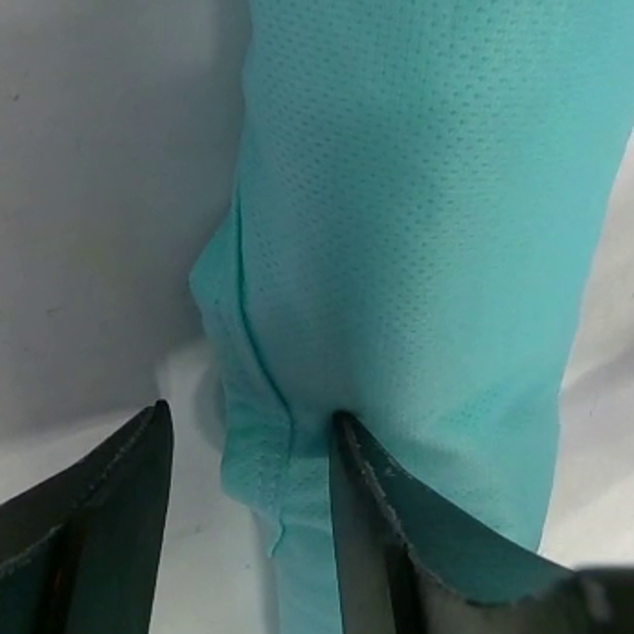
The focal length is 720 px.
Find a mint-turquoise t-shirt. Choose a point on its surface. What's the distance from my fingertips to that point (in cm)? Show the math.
Where the fingertips would meet: pixel (249, 426), depth ≈ 14.9 cm
Mint-turquoise t-shirt: pixel (445, 171), depth ≈ 11.4 cm
Ahead = object depth - fingertip depth = 11.4 - 14.9 = -3.5 cm
Right of the fingertips ≈ 3.2 cm
Down from the fingertips ≈ -4.4 cm
Distance = √(ahead² + right² + down²) = √((-3.5)² + 3.2² + (-4.4)²) = 6.5 cm
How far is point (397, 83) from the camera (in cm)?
10.8
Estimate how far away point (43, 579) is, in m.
0.071
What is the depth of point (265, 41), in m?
0.114
